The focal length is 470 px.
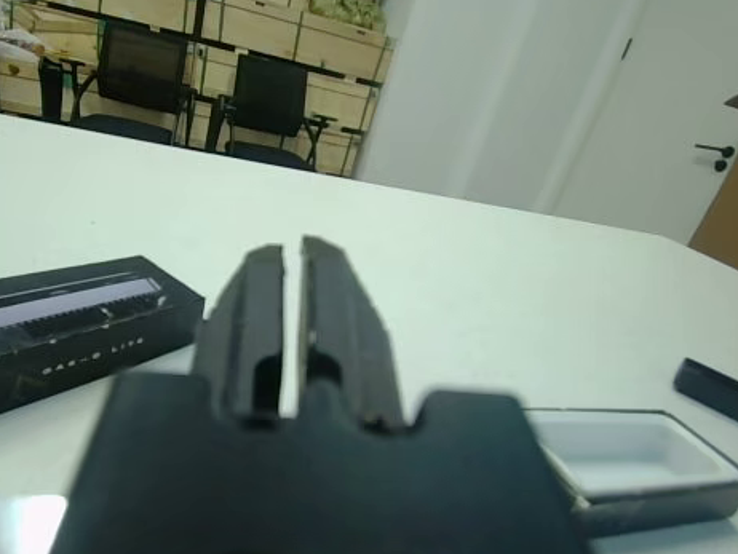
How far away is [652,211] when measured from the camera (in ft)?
7.92

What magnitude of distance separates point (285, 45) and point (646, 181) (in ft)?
6.46

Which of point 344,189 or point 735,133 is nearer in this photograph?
point 344,189

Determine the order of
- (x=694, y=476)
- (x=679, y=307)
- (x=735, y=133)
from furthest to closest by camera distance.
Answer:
1. (x=735, y=133)
2. (x=679, y=307)
3. (x=694, y=476)

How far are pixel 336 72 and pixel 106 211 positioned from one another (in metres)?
2.69

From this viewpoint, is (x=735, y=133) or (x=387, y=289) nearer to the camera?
(x=387, y=289)

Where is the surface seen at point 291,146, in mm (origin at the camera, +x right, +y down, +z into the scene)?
(-453, -770, 2757)

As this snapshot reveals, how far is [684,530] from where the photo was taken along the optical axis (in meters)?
0.22

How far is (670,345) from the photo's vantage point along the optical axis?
43.3 cm

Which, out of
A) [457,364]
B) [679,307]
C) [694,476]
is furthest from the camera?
[679,307]

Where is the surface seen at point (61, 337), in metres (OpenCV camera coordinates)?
(-0.113, 0.022, 0.158)

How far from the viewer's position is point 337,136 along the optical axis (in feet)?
9.57

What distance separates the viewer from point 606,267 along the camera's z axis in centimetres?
60.5

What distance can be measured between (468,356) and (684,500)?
13.0cm

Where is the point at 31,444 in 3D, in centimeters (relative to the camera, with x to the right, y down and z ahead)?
(-11.4, 5.7, 14.2)

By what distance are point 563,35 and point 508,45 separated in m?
0.28

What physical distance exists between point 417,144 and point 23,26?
7.436 ft

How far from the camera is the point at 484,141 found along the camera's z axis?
293.5cm

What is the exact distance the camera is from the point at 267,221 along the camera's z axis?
434mm

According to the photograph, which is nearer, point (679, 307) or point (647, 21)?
point (679, 307)

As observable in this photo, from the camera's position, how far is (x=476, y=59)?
2.75 m

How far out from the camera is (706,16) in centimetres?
232.7

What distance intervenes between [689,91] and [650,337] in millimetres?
2413
